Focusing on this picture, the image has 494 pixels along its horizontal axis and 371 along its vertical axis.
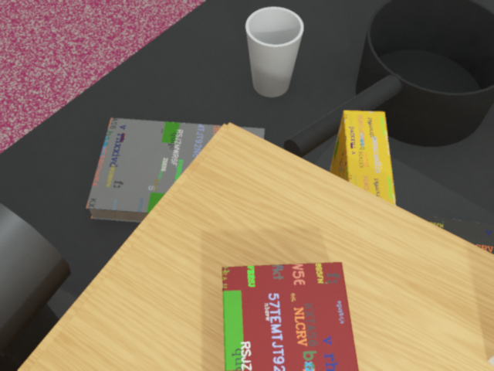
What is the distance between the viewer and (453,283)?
35.4 cm

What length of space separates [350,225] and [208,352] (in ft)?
0.412

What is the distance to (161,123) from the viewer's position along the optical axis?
663 mm

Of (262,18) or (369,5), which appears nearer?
(262,18)

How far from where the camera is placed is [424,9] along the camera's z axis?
70.6 centimetres

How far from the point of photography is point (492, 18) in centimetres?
66.8

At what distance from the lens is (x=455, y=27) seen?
71.4cm

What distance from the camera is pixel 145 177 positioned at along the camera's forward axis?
62.1 centimetres

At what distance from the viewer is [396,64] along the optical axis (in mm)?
745

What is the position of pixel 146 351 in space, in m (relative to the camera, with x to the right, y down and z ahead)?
(-0.059, 0.098, 0.330)

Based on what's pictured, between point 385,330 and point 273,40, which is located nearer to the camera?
point 385,330

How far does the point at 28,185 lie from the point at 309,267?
16.82 inches

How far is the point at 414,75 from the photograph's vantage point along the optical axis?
28.93 inches

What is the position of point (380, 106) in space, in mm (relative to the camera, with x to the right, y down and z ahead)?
(157, -93, 661)

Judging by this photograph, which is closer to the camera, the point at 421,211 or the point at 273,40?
the point at 421,211

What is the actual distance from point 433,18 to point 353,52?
109mm

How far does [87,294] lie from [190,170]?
0.363ft
